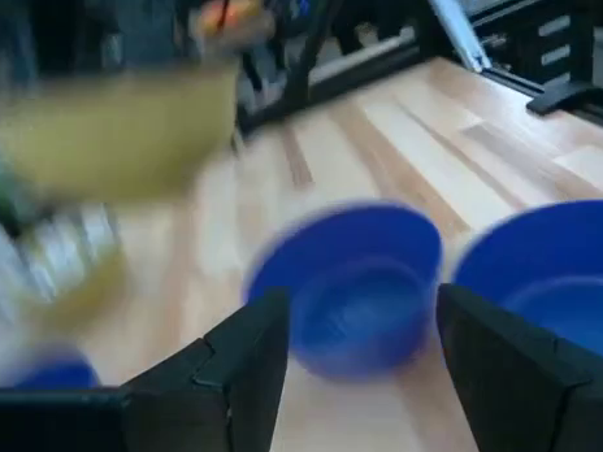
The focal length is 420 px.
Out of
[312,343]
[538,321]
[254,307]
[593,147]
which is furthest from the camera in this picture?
[593,147]

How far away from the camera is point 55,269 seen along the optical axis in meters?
0.436

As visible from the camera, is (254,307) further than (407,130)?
No

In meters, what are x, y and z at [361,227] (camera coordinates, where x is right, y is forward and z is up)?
(0.042, 0.291, -0.001)

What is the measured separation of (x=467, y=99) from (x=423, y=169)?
137 mm

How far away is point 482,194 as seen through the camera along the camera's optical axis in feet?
1.055

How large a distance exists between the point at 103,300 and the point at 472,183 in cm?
33.7

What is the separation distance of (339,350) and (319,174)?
0.270m

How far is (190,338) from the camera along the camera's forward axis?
0.326 metres

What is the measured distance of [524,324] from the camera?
0.078 m

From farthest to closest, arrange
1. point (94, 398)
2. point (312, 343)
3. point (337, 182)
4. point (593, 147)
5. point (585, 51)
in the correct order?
1. point (585, 51)
2. point (337, 182)
3. point (593, 147)
4. point (312, 343)
5. point (94, 398)

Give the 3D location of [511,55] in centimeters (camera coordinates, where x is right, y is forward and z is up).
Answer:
(31.1, 60.3, 25.3)

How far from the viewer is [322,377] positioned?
0.807 feet

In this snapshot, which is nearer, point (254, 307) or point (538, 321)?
point (254, 307)

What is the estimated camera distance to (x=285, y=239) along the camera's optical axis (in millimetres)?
294

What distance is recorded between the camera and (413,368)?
9.03 inches

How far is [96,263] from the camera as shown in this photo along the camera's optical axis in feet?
1.200

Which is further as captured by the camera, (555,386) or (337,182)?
(337,182)

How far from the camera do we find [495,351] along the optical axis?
74 millimetres

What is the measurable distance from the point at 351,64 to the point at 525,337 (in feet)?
2.158

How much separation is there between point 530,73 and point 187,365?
710 millimetres

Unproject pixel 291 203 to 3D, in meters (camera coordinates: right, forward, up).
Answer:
(-0.009, 0.430, 0.023)

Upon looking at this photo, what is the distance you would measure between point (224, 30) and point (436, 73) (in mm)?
1485
